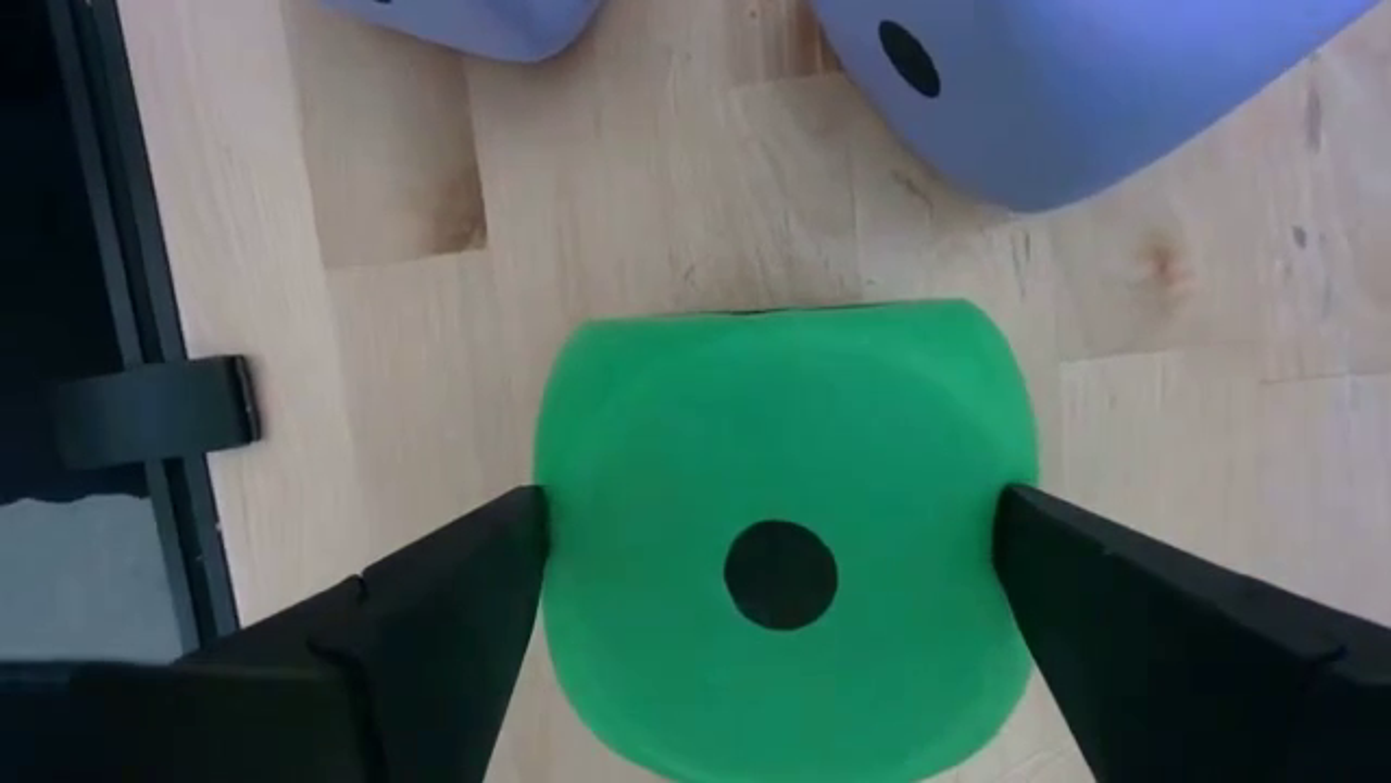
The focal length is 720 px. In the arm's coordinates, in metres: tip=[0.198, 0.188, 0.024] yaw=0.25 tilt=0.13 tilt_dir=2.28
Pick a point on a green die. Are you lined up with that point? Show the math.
Green die: at (783, 533)
Spot straight below the gripper: (768, 519)
Error right in the picture: about 0.002 m
Error up in the picture: about 0.000 m
Picture right, in the arm's axes = (cos(yaw), sin(yaw)) = (cos(0.25), sin(0.25)) = (0.969, 0.247)
Picture up, in the arm's axes = (-sin(yaw), cos(yaw)) = (-0.247, 0.969)
Move = error right * picture right + error up * picture up = 0.002 * (0.969, 0.247) + 0.000 * (-0.247, 0.969) = (0.002, 0.000) m
New position = tip + move = (0.198, 0.188) + (0.002, 0.000) = (0.200, 0.188) m
Length of the move = sqrt(0.002^2 + 0.000^2) = 0.002 m
Lined up (within 0.02 m)? 0.002 < 0.02, so yes
